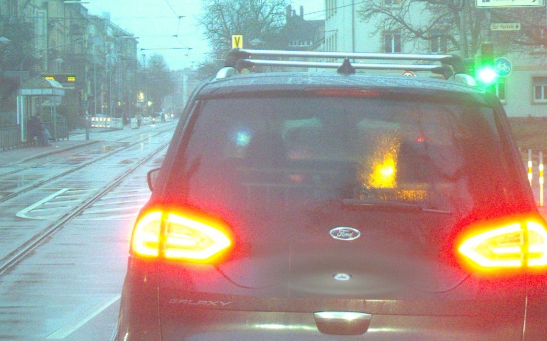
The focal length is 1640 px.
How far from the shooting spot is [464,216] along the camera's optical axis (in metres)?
6.16

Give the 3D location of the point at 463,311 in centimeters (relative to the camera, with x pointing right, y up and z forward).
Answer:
(71, -53, 614)

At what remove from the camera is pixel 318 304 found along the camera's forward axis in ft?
20.1

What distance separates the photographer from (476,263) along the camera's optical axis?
20.3ft

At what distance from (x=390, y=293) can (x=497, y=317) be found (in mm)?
412

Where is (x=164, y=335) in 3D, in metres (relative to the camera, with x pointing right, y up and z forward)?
(-0.41, -0.62, 6.22)

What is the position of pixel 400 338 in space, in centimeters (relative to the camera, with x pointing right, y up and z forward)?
(47, -63, 611)

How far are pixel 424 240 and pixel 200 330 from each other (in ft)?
2.96

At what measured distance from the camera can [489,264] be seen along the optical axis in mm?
6181

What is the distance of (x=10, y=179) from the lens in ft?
155

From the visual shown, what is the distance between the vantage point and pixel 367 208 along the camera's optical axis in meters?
6.14

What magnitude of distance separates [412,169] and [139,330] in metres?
1.20

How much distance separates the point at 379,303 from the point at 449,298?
0.87 ft

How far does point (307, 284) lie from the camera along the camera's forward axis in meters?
6.13

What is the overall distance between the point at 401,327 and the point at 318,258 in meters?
0.41

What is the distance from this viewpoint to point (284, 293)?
19.7 ft

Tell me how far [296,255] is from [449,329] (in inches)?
25.0

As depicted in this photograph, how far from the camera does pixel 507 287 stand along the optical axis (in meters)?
6.14
